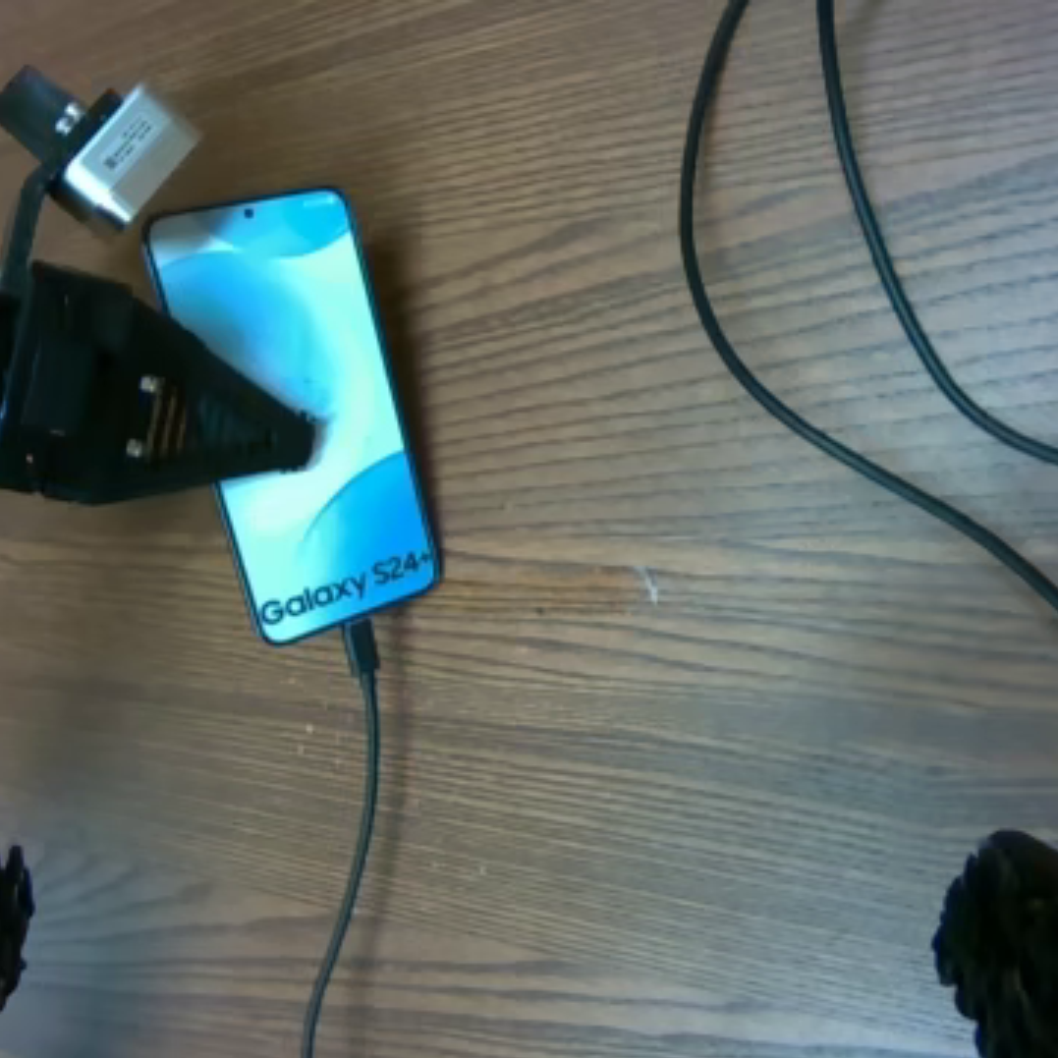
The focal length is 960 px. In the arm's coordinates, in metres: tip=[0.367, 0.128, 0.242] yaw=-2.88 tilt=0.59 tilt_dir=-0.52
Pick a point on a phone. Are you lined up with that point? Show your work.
Phone: at (257, 263)
Where the gripper would land: (832, 614)
Offset right in the picture ≈ -0.200 m
Offset up in the picture ≈ 0.127 m
Picture right, in the arm's axes = (cos(yaw), sin(yaw)) = (cos(-2.88), sin(-2.88)) = (-0.966, -0.259)
Picture up, in the arm's axes = (-sin(yaw), cos(yaw)) = (0.259, -0.966)
Move = offset right · picture right + offset up · picture up = -0.200 · (-0.966, -0.259) + 0.127 · (0.259, -0.966) = (0.226, -0.071) m
New position = tip + move = (0.367, 0.128) + (0.226, -0.071) = (0.593, 0.057) m
Length of the move = √(0.226² + (-0.071)²) = 0.237 m
Lined up (within 0.02 m)? 0.237 ≥ 0.02, so no
